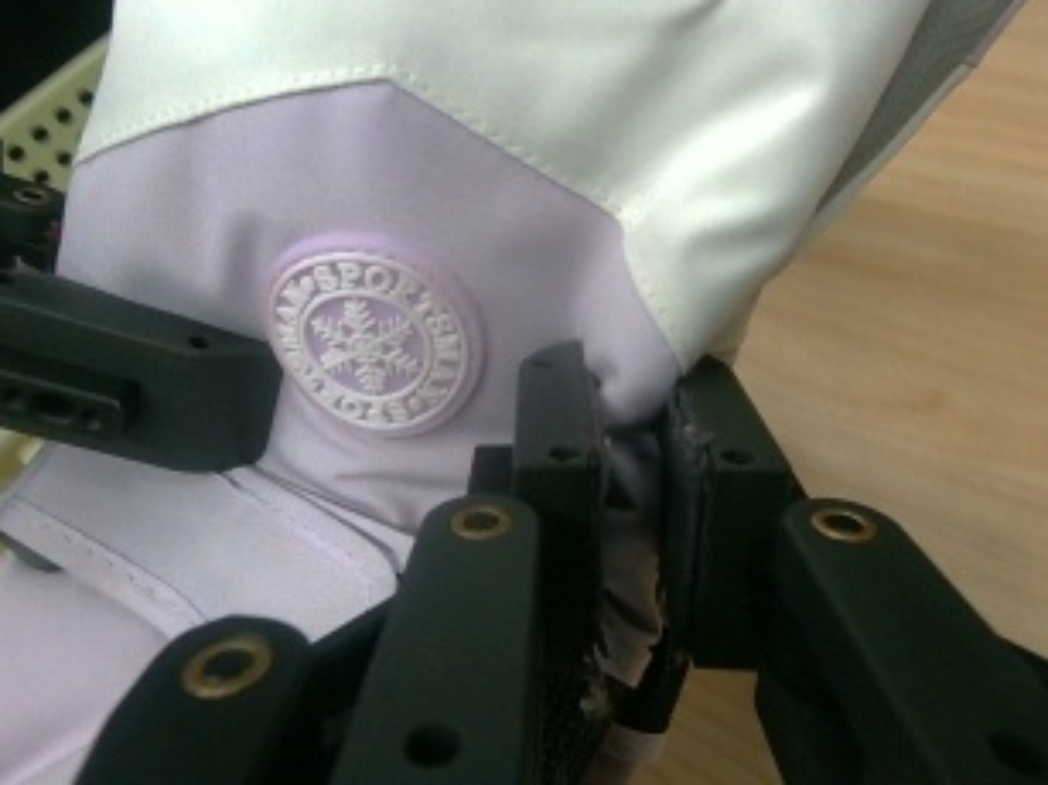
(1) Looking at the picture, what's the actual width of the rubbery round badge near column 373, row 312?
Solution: 1.1 inches
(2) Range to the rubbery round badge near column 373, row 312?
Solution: 3.7 inches
